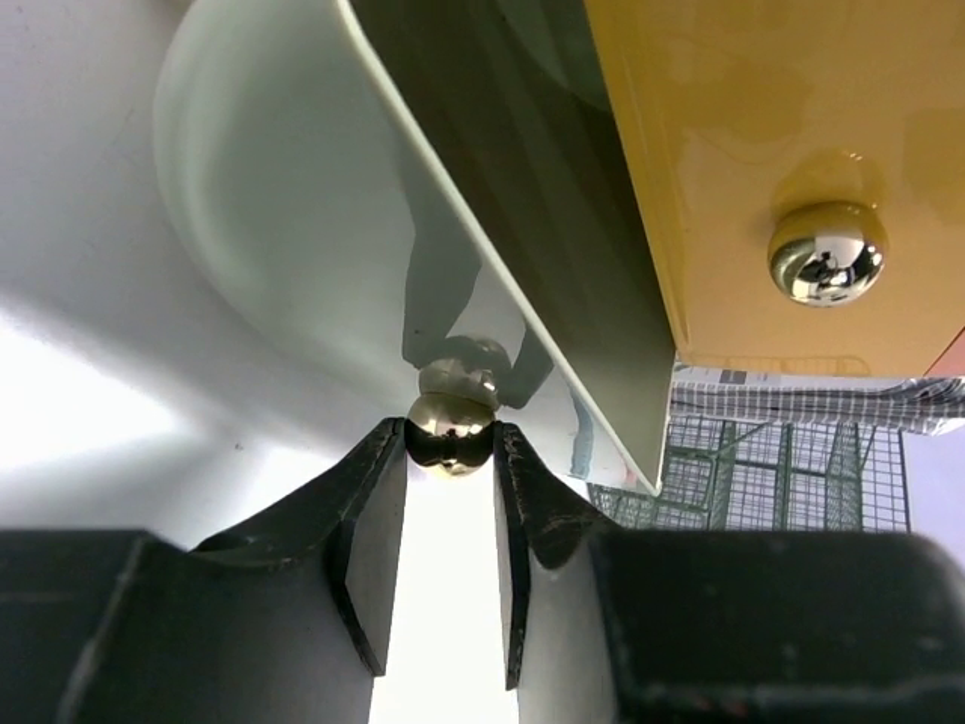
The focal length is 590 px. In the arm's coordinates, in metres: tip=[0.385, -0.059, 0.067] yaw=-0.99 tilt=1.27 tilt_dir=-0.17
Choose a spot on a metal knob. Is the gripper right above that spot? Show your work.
Metal knob: pixel (825, 252)
Going straight down, the gripper lands at: (449, 434)
Error right in the picture: about 0.015 m
Error up in the picture: about 0.044 m
Picture right, in the arm's axes = (cos(yaw), sin(yaw)) = (cos(-0.99), sin(-0.99)) = (0.549, -0.836)
Picture up, in the arm's axes = (-sin(yaw), cos(yaw)) = (0.836, 0.549)
Move = error right * picture right + error up * picture up = 0.015 * (0.549, -0.836) + 0.044 * (0.836, 0.549) = (0.045, 0.012) m
Goal = tip + move = (0.385, -0.059) + (0.045, 0.012) = (0.430, -0.047) m
Distance to move = sqrt(0.045^2 + 0.012^2) = 0.047 m
Lined up (within 0.02 m)? 0.047 >= 0.02, so no
